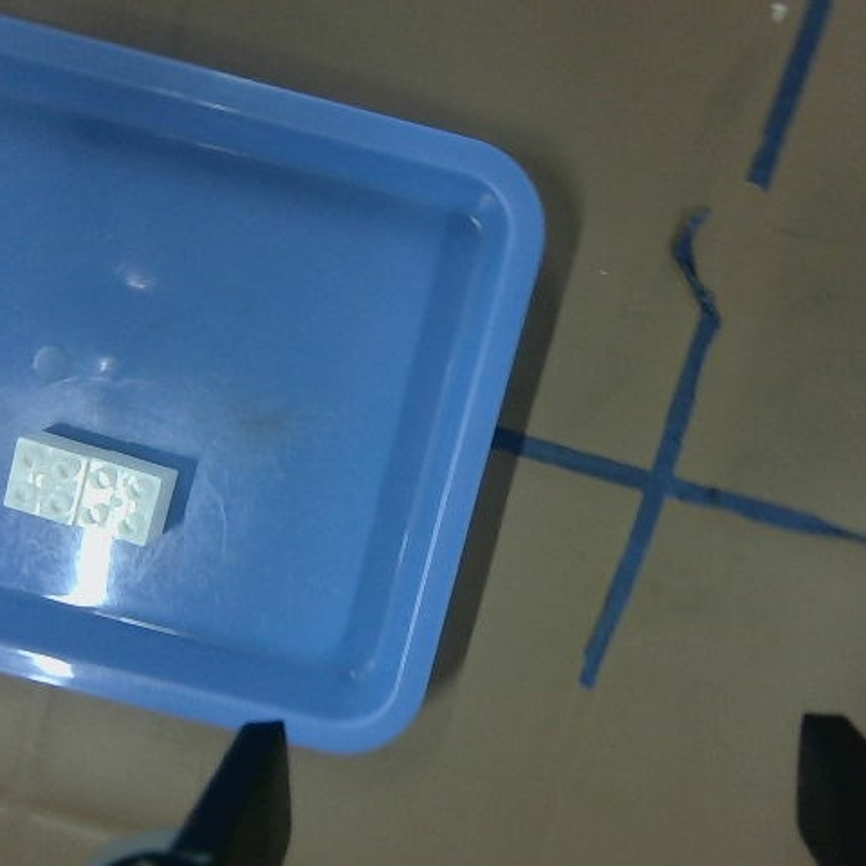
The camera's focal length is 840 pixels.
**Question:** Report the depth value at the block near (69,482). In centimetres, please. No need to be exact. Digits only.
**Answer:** 36

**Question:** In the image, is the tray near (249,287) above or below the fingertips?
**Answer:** above

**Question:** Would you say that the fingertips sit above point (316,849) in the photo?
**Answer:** yes

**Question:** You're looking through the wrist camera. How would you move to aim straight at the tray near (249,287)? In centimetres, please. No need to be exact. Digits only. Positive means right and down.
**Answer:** [-11, -10]

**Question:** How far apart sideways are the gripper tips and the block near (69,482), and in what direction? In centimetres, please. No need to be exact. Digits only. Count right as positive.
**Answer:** -19

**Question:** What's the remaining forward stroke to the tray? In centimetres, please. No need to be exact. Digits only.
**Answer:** 22

